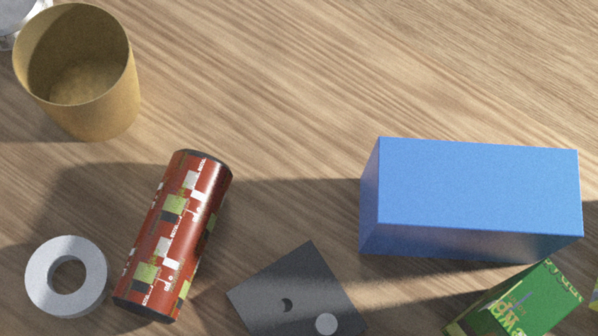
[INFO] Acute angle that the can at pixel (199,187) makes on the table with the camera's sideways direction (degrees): 71 deg
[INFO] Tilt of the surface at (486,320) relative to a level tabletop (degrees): 90 deg
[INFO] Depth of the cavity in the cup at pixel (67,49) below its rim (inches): 3 inches
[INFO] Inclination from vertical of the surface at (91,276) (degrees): 90 deg
